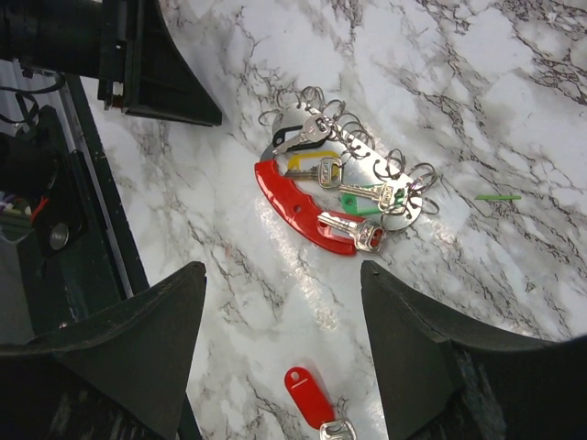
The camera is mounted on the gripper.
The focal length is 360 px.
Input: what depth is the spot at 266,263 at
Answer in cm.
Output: approximately 30.5 cm
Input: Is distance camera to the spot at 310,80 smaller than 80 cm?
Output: yes
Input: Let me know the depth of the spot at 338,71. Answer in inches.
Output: approximately 12.4 in
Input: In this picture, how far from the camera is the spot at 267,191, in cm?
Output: approximately 30.8 cm
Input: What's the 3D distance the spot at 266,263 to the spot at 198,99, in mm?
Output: approximately 154 mm
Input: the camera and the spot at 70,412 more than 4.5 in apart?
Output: no
